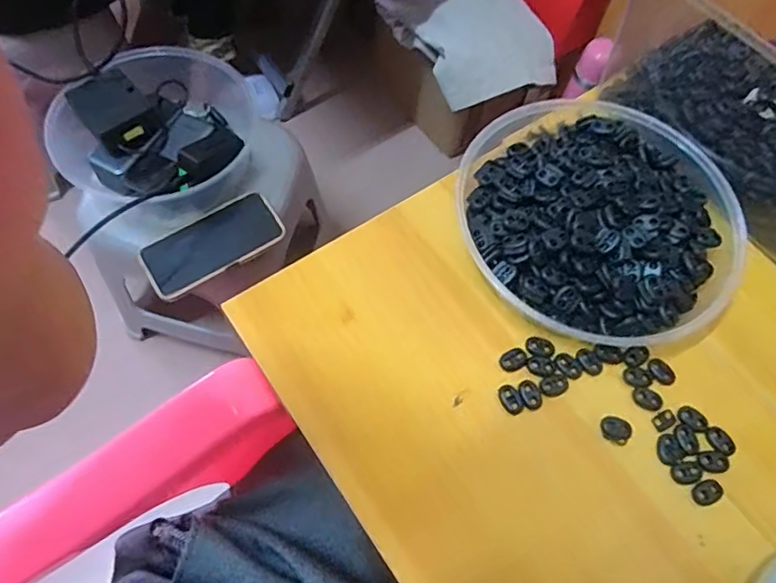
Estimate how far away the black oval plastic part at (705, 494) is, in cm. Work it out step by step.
Edge pixels: (690, 493), (723, 493)
Actual size ≈ 2.3 cm
Size in pixels = 723 - 690 = 33 px
Focal length ≈ 560 px
Depth = focal length * actual size / size in pixels = 560 * 2.3 / 33 = 39.0 cm
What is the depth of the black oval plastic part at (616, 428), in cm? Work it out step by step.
Edge pixels: (600, 429), (632, 429)
Actual size ≈ 2.3 cm
Size in pixels = 632 - 600 = 32 px
Depth = focal length * actual size / size in pixels = 560 * 2.3 / 32 = 40.2 cm
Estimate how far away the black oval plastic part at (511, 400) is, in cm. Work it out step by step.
Edge pixels: (503, 385), (517, 414)
Actual size ≈ 2.4 cm
Size in pixels = sqrt((517 - 503)^2 + (414 - 385)^2) = 32 px
Depth = focal length * actual size / size in pixels = 560 * 2.4 / 32 = 42.0 cm
